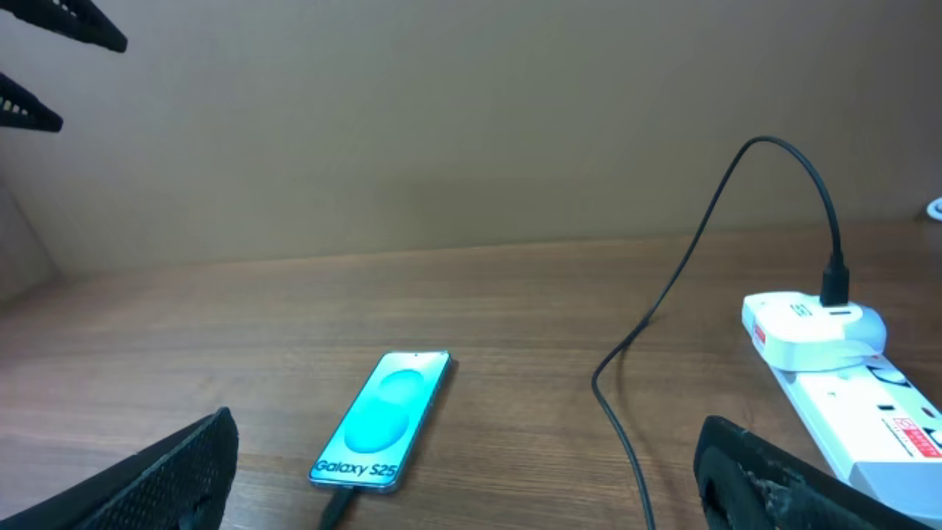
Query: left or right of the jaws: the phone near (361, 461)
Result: left
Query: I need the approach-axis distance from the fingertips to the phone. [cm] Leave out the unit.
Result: 17.3
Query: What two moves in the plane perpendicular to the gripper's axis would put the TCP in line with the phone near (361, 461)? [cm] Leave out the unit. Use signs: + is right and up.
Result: (-7.5, -19.3)
